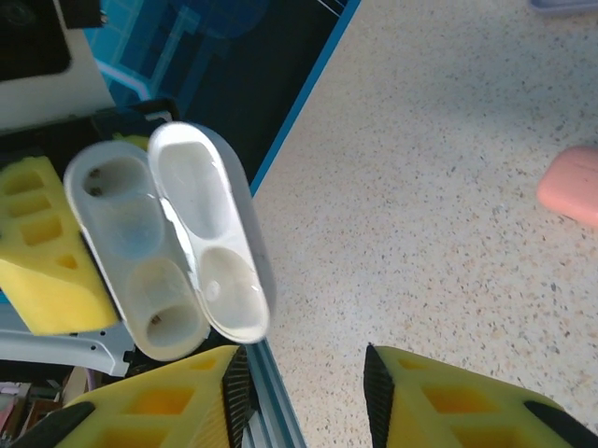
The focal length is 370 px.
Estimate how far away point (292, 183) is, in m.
0.584
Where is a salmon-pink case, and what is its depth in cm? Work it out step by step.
Position in the image: (567, 189)
Endpoints: (567, 149), (567, 216)
Apparent span = 216 - 149 = 67 px
Real span ≈ 4.3 cm
Depth = focal length · real span / apparent span = 370 · 4.3 / 67 = 23.7 cm
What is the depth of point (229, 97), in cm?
68.6
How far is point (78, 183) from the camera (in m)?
0.100
